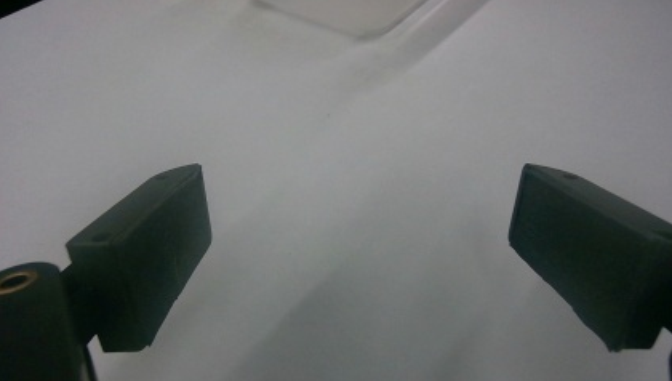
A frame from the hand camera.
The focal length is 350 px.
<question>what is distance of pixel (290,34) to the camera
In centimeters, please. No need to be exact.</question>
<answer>23</answer>
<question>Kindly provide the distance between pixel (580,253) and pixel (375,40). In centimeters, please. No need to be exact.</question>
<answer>18</answer>
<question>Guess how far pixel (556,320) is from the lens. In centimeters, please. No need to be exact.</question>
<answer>11</answer>
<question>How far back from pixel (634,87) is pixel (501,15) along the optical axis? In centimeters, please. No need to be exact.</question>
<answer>5</answer>
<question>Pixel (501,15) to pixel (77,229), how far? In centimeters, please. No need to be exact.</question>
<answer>26</answer>
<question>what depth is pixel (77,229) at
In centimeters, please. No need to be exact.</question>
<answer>15</answer>
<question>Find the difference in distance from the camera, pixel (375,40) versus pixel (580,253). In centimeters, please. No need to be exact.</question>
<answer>15</answer>
